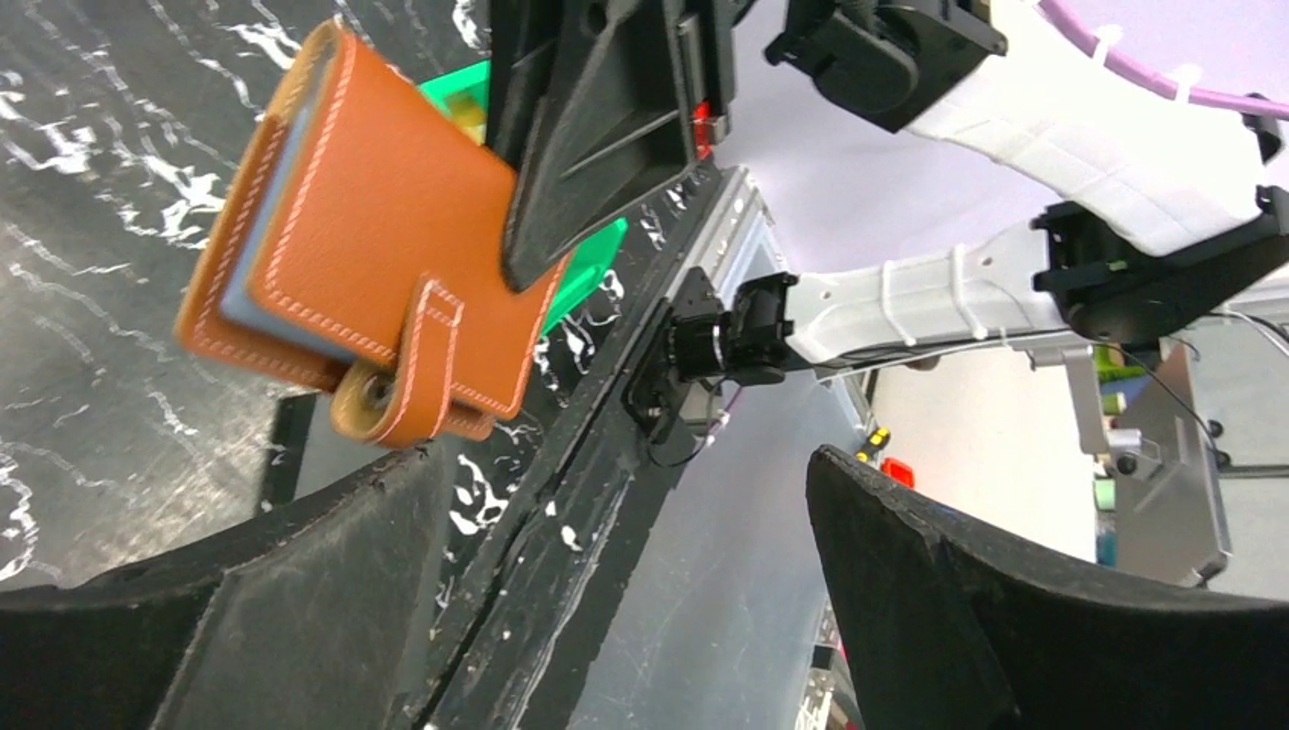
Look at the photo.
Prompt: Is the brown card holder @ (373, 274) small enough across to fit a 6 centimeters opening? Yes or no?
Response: No

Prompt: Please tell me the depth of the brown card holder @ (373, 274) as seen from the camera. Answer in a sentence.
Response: From where the picture was taken, the brown card holder @ (373, 274) is about 15.6 centimeters away.

